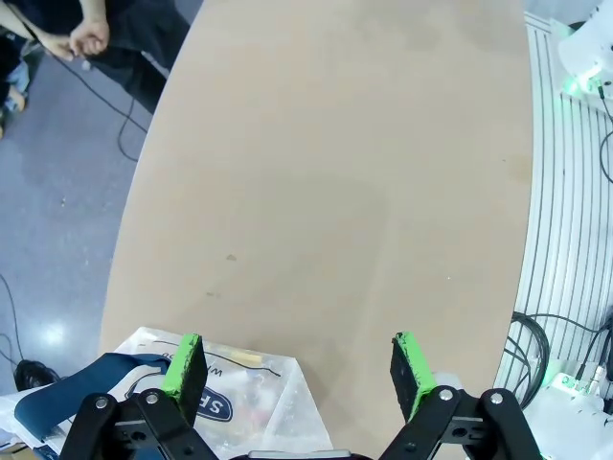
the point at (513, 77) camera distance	463 mm
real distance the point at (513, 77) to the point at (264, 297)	528 mm
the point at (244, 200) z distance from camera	474 mm
